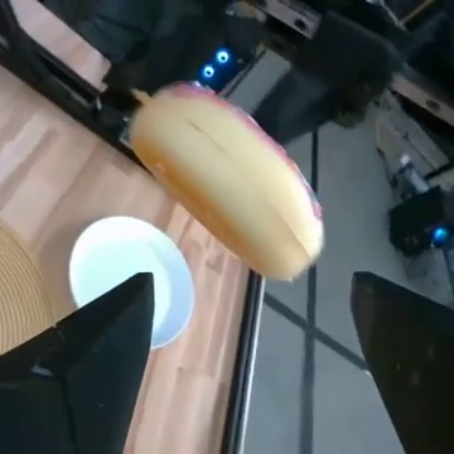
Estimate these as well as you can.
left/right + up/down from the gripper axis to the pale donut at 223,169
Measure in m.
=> Move 0.011m to the left and 0.029m up.
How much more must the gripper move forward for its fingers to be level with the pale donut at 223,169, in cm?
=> Looks like 2.1cm.
